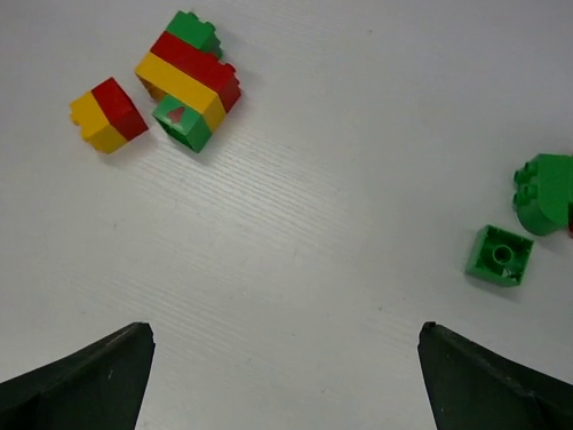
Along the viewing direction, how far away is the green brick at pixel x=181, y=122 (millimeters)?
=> 311 mm
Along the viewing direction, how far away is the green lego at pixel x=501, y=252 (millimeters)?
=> 295 mm
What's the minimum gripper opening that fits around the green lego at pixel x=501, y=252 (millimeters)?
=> 35 mm
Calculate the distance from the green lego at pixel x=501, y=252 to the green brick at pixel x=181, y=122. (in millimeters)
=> 233 mm
